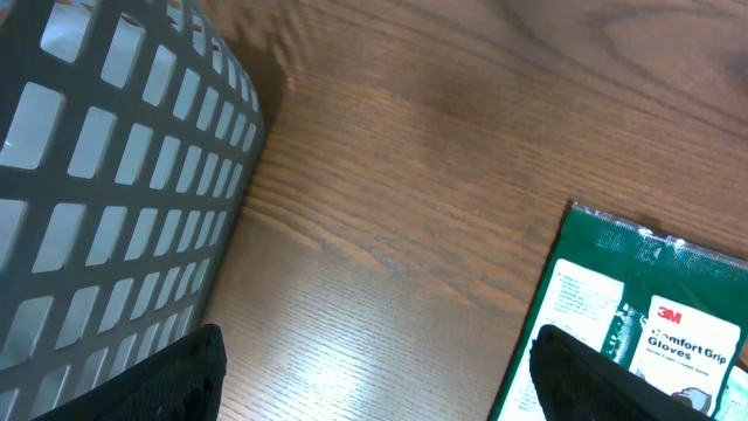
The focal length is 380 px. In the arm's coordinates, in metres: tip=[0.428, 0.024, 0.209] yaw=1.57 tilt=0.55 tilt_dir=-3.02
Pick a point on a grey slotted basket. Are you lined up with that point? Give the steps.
Grey slotted basket: pixel (129, 158)
Spot straight below the gripper: (393, 275)
Error right in the picture ≈ -0.107 m
Error up in the picture ≈ 0.060 m
Picture right, in the arm's axes = (cos(yaw), sin(yaw)) = (cos(1.57), sin(1.57)) = (0.001, 1.000)
Picture up, in the arm's axes = (-sin(yaw), cos(yaw)) = (-1.000, 0.001)
Move = error right × picture right + error up × picture up = -0.107 × (0.001, 1.000) + 0.060 × (-1.000, 0.001) = (-0.060, -0.107) m
Goal = tip + move = (0.428, 0.024) + (-0.060, -0.107) = (0.368, -0.083) m
Distance to move = √((-0.060)² + (-0.107)²) = 0.123 m
Lined up (within 0.02 m)? 0.123 ≥ 0.02, so no
